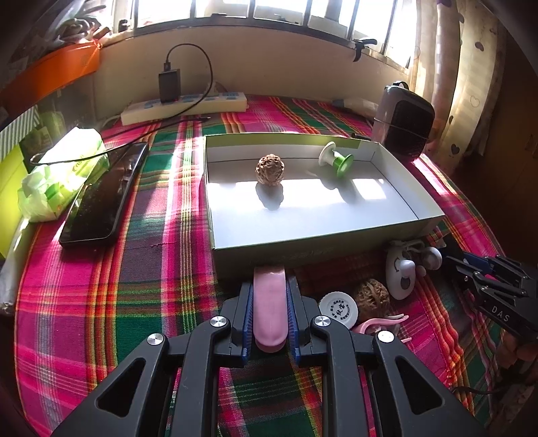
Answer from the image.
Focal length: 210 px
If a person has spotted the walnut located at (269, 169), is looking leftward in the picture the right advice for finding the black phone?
Yes
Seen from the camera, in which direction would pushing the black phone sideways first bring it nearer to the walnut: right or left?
Right
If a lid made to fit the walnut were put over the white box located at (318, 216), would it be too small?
Yes
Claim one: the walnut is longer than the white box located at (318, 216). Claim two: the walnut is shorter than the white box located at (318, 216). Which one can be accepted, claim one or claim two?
Claim two
